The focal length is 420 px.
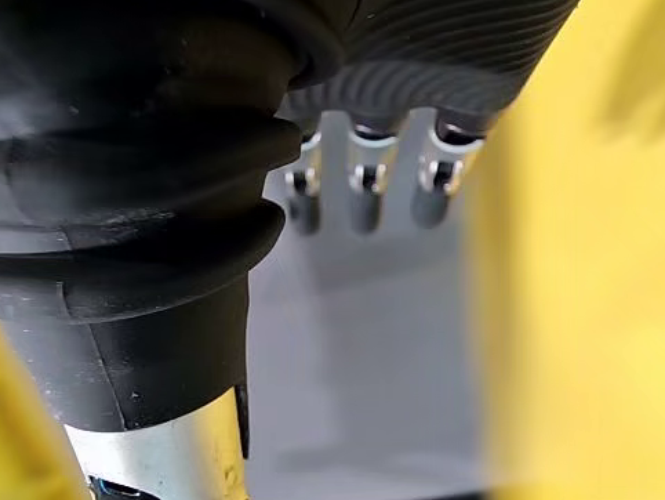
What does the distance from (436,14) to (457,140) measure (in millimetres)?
76

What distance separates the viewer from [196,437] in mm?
79

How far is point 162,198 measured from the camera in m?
0.055

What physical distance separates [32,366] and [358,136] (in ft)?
0.406

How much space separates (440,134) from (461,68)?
0.060 m

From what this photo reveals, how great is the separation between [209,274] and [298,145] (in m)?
0.029

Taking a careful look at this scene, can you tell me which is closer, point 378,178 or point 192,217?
point 192,217

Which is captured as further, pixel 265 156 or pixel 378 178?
pixel 378 178

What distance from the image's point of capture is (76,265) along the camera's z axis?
0.058m

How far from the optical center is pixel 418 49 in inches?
3.52

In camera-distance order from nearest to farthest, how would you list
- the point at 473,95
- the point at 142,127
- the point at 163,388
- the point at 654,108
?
the point at 142,127
the point at 163,388
the point at 473,95
the point at 654,108

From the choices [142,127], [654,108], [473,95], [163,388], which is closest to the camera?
[142,127]

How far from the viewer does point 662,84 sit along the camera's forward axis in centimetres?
14.7

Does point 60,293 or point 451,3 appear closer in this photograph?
point 60,293

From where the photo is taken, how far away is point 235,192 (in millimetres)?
67

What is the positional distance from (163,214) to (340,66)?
0.129 feet

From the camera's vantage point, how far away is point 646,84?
0.153m

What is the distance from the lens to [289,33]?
0.205 ft

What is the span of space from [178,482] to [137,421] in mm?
18

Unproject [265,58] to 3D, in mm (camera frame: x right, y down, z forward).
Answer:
(-10, -27, 63)

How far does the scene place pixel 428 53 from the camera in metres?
0.090

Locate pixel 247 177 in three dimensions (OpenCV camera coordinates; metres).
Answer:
(-0.013, -0.011, 0.066)

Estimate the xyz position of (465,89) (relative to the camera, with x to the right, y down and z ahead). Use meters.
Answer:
(0.031, -0.037, 0.102)
